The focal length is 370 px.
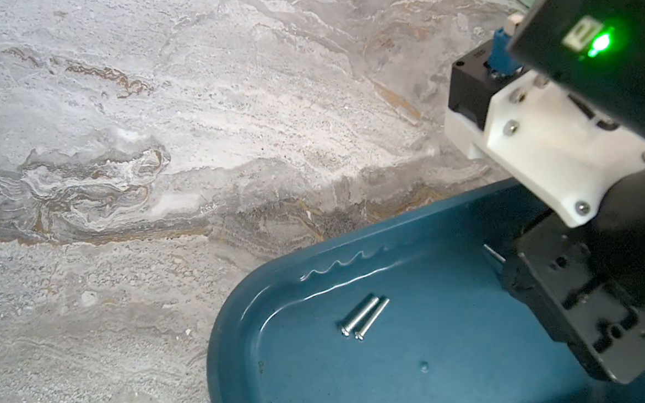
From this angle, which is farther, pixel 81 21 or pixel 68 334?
pixel 81 21

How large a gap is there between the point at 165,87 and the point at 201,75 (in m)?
0.03

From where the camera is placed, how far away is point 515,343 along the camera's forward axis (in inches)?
9.72

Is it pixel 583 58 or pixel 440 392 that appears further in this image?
pixel 440 392

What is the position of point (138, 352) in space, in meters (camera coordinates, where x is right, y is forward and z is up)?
(-0.118, 0.227, -0.091)

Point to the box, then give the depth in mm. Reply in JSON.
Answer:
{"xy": [415, 382], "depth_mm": 234}

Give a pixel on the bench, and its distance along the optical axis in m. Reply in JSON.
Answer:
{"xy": [15, 172], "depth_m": 0.256}

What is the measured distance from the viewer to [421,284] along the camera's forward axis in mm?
254

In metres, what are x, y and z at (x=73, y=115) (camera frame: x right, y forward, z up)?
(-0.187, 0.272, 0.060)

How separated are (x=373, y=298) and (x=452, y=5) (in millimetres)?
245

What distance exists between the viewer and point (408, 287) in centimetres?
25.3

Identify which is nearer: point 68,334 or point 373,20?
point 68,334

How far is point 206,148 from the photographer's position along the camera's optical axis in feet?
0.90

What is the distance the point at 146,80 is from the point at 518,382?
0.33 meters

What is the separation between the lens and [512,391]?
23.7 centimetres

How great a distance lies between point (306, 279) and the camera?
0.24 m

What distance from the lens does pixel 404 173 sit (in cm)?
28.0

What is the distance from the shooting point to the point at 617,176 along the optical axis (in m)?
0.16

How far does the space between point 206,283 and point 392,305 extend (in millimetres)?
126
